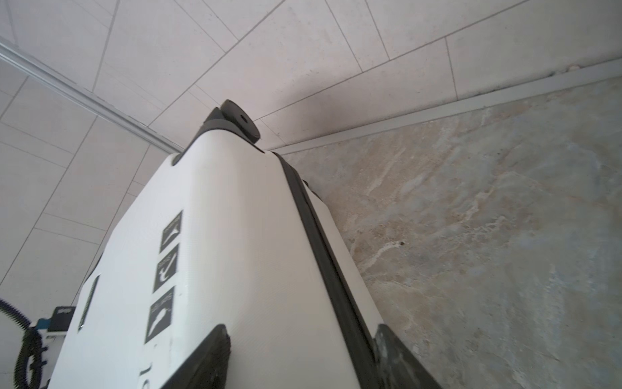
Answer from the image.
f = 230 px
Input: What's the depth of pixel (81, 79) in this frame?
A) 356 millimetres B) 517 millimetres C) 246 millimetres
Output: B
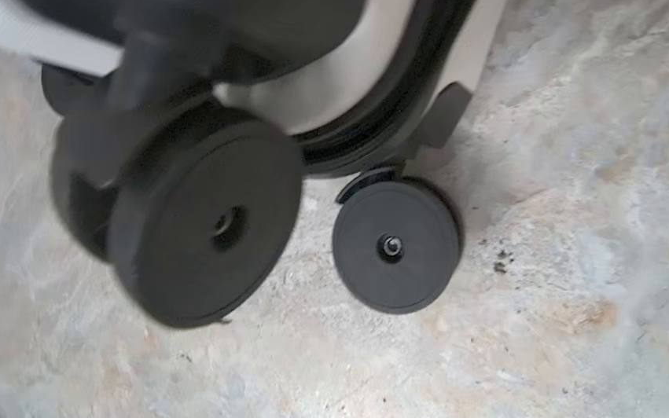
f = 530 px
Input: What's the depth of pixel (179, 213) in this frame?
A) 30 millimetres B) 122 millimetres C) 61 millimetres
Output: B
